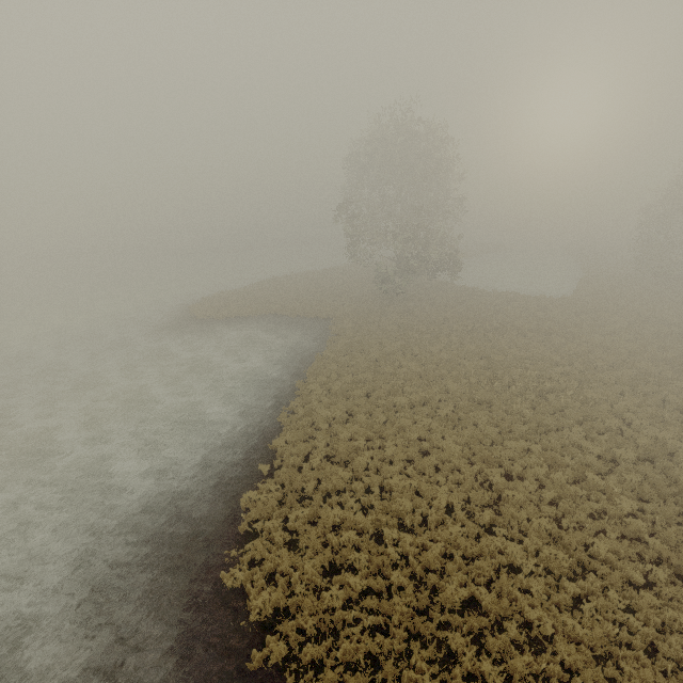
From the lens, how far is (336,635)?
889cm

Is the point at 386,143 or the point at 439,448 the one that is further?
the point at 386,143

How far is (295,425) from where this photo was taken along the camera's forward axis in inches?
663

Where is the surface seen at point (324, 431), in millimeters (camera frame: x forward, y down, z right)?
(15961, 4215, -773)

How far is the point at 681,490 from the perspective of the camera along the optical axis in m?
12.2

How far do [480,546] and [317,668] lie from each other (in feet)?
18.5

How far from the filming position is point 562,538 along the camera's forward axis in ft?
35.5

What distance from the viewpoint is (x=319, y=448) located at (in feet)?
49.5

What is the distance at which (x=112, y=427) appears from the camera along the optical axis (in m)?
18.2

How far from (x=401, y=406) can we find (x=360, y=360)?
5504 millimetres

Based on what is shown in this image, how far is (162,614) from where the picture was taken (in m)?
9.59

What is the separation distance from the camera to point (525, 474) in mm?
13453

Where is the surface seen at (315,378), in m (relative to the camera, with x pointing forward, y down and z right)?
(21.58, 2.33, -1.65)

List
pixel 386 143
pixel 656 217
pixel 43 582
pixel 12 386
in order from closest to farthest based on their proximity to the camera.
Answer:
pixel 43 582
pixel 12 386
pixel 386 143
pixel 656 217

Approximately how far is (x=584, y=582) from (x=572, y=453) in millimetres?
6063

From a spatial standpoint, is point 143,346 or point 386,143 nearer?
point 143,346

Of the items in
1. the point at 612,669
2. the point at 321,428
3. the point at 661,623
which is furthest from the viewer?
the point at 321,428

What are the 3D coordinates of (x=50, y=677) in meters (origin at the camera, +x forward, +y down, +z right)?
(8.45, 8.30, -7.19)

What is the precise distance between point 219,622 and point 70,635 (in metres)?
4.01

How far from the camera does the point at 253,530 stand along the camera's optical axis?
38.9 ft

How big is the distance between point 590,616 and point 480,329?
21.1 metres
